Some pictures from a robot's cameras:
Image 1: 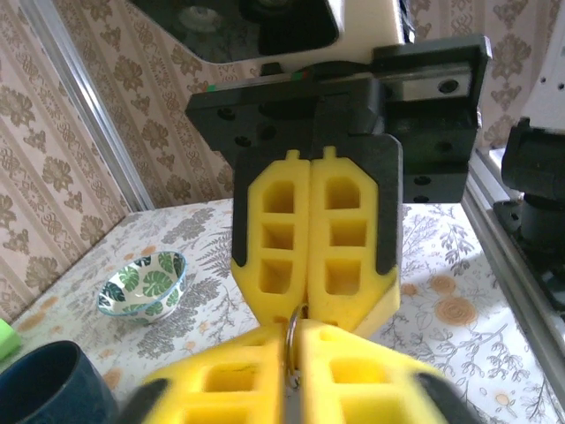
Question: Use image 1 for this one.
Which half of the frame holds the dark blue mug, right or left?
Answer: left

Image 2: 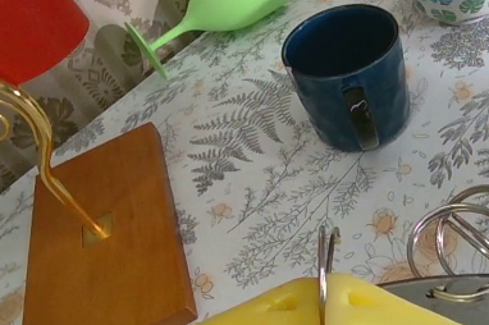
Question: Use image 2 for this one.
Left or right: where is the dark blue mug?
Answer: right

